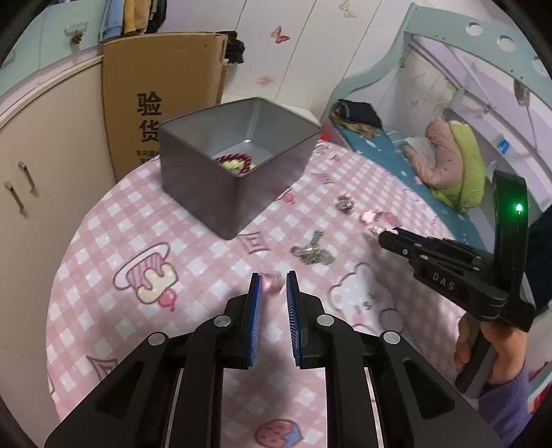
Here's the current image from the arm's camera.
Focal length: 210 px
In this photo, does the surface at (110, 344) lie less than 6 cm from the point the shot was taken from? Nope.
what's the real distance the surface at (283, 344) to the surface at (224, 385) It's about 5.0 cm.
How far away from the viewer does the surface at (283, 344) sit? That's 13.4 cm.
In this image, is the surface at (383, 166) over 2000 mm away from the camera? Nope.
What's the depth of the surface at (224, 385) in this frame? Depth: 10.7 cm.
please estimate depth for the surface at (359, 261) It's 20.0 cm away.
